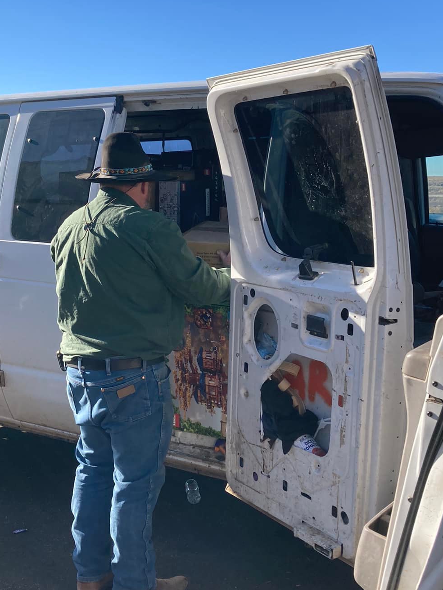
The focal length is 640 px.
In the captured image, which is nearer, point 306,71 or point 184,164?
point 306,71

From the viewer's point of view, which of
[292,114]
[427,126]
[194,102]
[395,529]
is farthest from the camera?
[427,126]

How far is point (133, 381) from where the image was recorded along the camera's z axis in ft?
8.57

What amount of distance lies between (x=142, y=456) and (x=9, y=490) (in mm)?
1673

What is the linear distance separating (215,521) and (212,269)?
1.64 meters

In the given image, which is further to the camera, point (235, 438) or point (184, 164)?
point (184, 164)

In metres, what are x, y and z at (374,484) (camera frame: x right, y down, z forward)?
(0.54, 0.68, 2.34)

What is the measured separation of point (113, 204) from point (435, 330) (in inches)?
52.8

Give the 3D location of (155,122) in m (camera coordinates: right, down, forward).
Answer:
(-0.45, -1.18, 4.35)

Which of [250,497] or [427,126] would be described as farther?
[427,126]

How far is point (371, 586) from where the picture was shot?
223 cm

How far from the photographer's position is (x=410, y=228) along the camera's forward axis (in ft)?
15.2

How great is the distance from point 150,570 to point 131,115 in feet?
8.41

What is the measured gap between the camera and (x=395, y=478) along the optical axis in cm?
239

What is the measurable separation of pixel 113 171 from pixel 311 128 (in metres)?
0.82

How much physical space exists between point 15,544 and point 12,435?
1.47 meters

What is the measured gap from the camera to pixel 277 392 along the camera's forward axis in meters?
2.59

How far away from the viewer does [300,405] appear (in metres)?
2.55

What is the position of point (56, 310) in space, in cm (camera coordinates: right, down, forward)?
(-83, 8, 317)

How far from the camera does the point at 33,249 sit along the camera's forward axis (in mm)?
3224

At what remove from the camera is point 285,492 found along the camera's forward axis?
265 centimetres

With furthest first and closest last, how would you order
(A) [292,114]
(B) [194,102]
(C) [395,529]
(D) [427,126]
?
(D) [427,126], (B) [194,102], (A) [292,114], (C) [395,529]

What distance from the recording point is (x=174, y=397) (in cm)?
314
